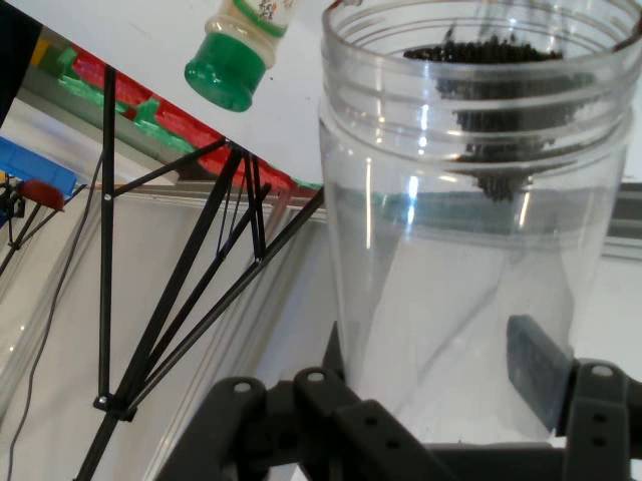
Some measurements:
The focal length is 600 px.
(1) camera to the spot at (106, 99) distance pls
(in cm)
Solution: 85.8cm
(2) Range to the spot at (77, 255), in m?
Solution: 2.403m
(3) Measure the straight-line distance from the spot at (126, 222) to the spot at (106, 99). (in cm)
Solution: 126.4cm
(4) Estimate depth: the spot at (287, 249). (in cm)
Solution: 117.3cm
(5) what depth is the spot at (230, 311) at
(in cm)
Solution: 113.9cm
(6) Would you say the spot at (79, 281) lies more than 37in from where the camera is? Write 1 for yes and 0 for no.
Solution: 1
